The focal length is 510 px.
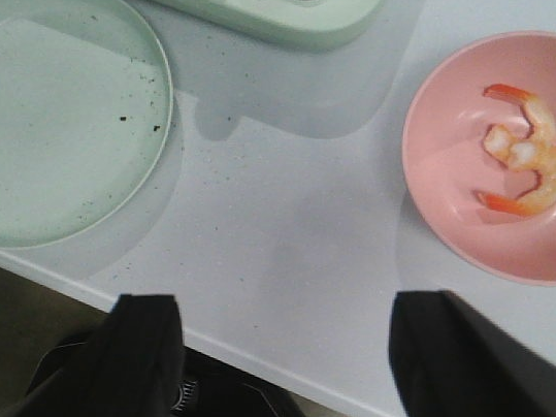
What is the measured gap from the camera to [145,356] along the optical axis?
9.1 centimetres

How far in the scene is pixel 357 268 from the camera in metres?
0.316

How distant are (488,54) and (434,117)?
44 millimetres

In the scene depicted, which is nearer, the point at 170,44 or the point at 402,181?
the point at 402,181

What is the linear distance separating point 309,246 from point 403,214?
0.063 m

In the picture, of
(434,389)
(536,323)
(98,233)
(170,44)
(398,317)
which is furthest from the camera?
(170,44)

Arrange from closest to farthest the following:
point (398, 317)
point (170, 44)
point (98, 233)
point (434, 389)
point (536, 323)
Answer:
point (434, 389), point (398, 317), point (536, 323), point (98, 233), point (170, 44)

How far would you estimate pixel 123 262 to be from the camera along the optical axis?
12.85 inches

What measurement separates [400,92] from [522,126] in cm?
7.7

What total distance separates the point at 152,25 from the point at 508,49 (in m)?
0.234

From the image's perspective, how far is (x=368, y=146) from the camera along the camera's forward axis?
1.089 feet

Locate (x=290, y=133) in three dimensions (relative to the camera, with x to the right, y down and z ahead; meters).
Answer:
(0.008, -0.050, 0.337)

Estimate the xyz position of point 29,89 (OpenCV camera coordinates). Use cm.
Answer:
(-17.2, -8.3, 35.1)

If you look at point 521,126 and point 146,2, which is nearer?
point 521,126

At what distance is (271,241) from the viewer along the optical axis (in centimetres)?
32.3

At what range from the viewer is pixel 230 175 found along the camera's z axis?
1.094 ft

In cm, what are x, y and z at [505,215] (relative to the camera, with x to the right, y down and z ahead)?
(13.7, 0.4, 30.8)

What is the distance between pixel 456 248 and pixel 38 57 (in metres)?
0.303

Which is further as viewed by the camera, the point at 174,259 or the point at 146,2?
the point at 146,2

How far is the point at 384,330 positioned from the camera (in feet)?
1.010

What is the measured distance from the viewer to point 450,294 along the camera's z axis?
10.7 cm

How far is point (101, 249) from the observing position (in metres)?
0.329

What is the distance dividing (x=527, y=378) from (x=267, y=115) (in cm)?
28.1
